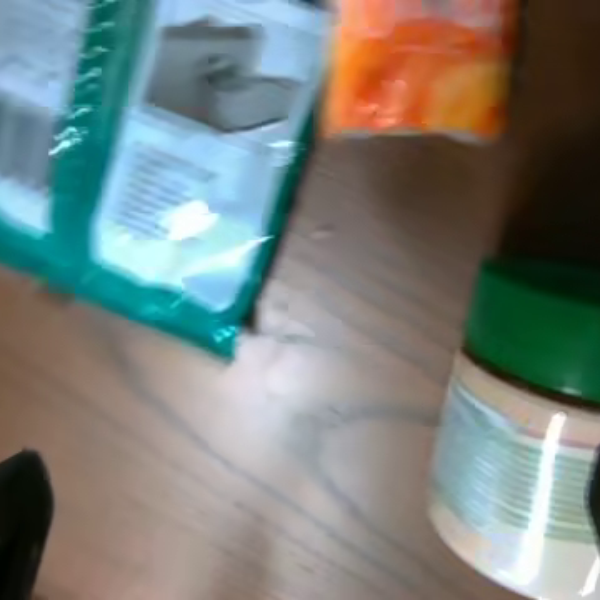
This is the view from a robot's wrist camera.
Sorting the image centre and the jar by x ascending, which comes first, the object or the centre?
Answer: The centre.
Would `dist(the jar) > dist(the green packet near (124, 167))` evaluate to true, with dist measured from the camera?
Answer: No.
If you cropped rows off the bottom of the photo one at a time, which of the jar or the green packet near (124, 167) would disappear first?
Answer: The jar.
If the picture loses rows of pixels from its bottom, does the green packet near (124, 167) outlast the jar?
Answer: Yes.
If a printed copy of the photo were rotated by 180 degrees once, where would the jar be, right or left?
Answer: Left.
Reading the camera's view from left to right, is the gripper reached before the green packet near (124, 167)?
Answer: No.
